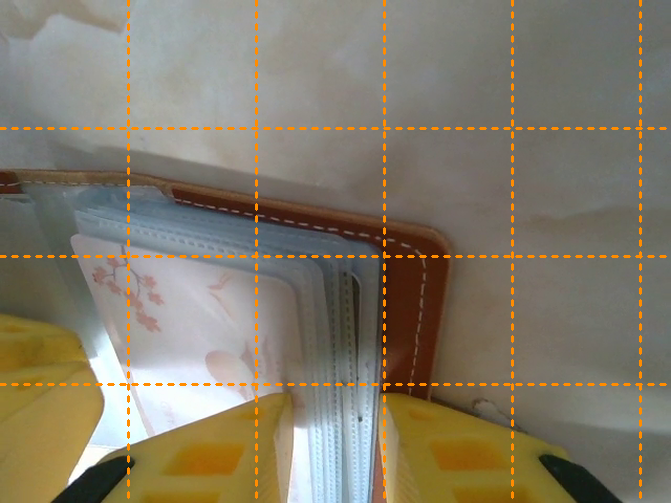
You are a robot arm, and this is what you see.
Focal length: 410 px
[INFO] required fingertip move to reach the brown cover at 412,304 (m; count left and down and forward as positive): [-0.01, -0.03, -0.01]
